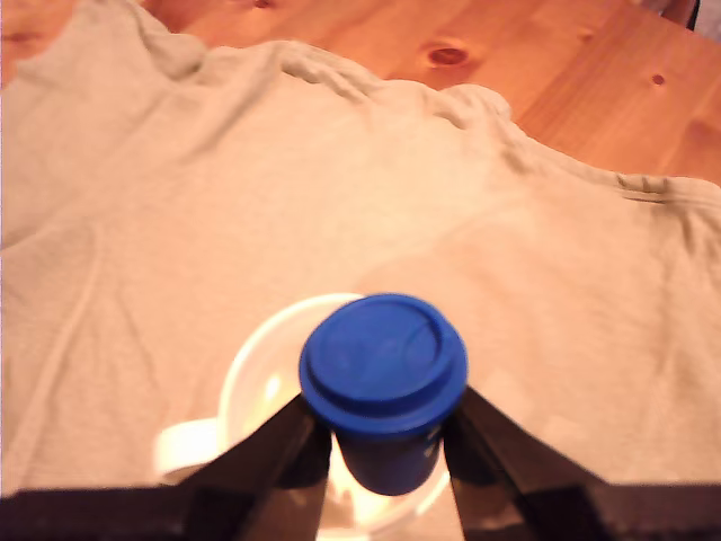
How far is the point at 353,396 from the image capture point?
0.308 feet

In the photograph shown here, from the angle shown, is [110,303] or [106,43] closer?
[110,303]

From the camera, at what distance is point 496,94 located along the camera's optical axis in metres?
0.32

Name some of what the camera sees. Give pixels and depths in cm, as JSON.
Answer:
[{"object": "blue capsule", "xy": [383, 365], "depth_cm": 10.0}]

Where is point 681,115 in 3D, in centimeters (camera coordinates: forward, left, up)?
(35.0, -21.7, 10.9)

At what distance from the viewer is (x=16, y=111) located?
0.31 m

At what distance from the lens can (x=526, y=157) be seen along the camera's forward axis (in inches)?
12.45

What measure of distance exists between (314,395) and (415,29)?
34.8 cm

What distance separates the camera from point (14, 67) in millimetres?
337

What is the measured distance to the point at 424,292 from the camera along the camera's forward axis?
0.895ft

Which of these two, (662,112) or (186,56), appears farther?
(662,112)

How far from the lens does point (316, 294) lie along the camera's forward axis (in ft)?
0.88

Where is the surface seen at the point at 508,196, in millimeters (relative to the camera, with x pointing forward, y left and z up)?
(304, -86, 47)

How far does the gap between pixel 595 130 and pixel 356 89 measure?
0.16m

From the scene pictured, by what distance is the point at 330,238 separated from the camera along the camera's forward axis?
0.28 meters

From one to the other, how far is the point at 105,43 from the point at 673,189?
14.30 inches

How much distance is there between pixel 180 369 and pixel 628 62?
1.207ft

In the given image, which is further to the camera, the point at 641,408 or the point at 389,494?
the point at 641,408
